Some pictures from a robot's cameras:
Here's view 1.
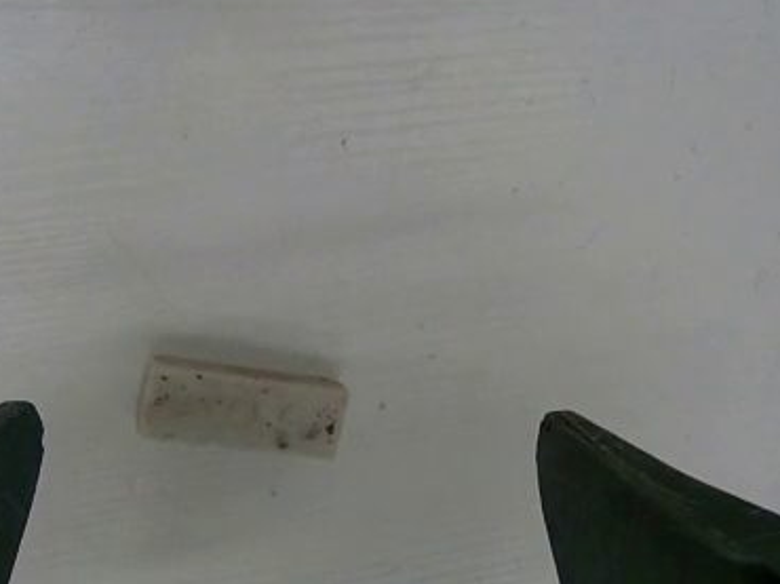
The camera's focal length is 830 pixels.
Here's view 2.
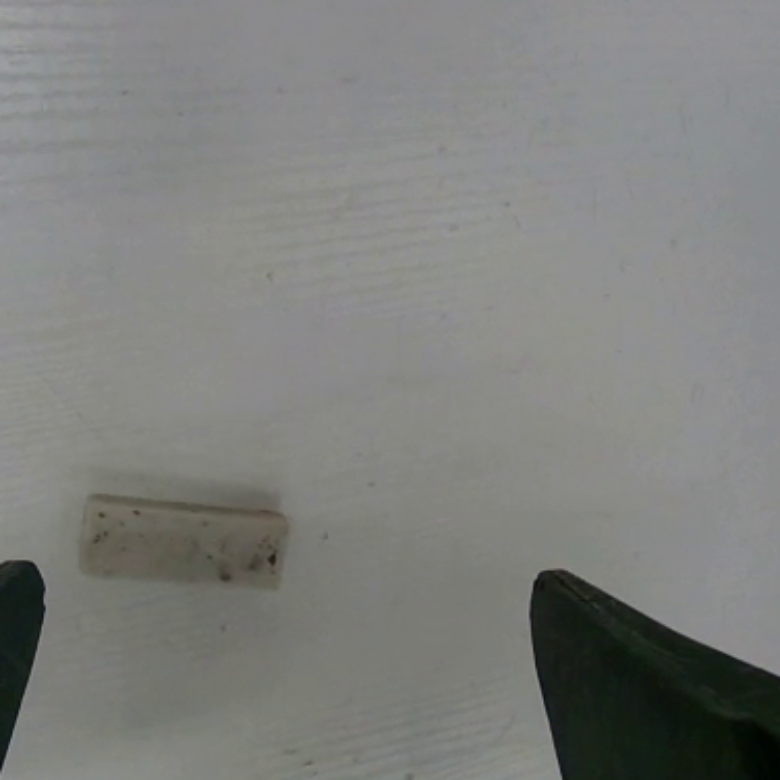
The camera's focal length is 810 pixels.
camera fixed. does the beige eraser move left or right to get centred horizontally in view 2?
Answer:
right
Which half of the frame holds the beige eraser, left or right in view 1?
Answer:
left
